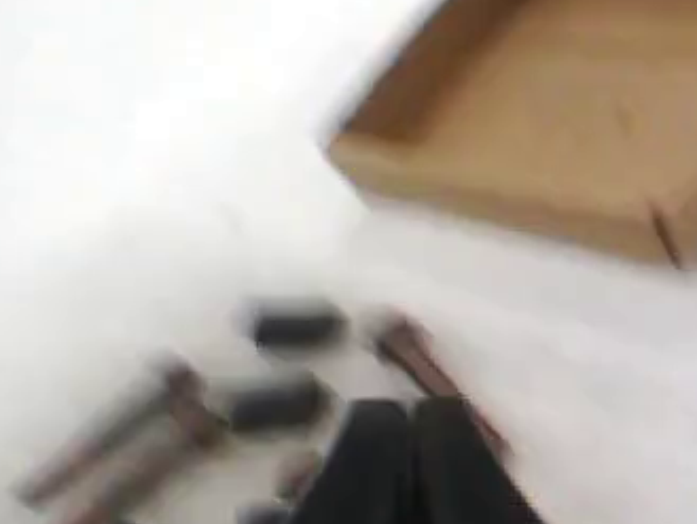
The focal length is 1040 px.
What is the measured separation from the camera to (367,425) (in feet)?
0.357

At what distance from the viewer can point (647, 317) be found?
0.309 metres

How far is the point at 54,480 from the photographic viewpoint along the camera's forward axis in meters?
0.352

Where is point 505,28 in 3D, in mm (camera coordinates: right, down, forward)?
(61, -91, 399)

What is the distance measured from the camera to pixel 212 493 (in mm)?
328

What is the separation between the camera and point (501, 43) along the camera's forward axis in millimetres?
395

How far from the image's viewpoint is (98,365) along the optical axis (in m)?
0.375

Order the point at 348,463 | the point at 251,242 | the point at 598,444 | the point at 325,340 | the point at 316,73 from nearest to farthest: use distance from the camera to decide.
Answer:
the point at 348,463, the point at 598,444, the point at 325,340, the point at 251,242, the point at 316,73

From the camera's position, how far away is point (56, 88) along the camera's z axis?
0.487m

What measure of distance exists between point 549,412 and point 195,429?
115 mm

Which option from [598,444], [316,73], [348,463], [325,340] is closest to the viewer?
[348,463]

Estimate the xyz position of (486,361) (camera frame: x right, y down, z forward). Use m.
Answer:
(0.042, 0.030, 0.320)

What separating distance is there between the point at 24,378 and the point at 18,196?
3.84 inches

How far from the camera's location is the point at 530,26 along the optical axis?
395 millimetres

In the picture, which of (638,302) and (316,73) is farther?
(316,73)

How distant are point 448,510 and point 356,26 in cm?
36.4

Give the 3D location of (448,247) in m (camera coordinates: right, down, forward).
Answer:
(0.034, -0.005, 0.351)

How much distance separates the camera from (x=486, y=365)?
31.9 cm

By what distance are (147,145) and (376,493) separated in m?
0.361

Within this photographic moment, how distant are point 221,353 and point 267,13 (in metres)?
0.177

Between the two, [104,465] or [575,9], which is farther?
[575,9]

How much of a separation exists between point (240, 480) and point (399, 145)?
0.429 ft

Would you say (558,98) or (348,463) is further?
(558,98)
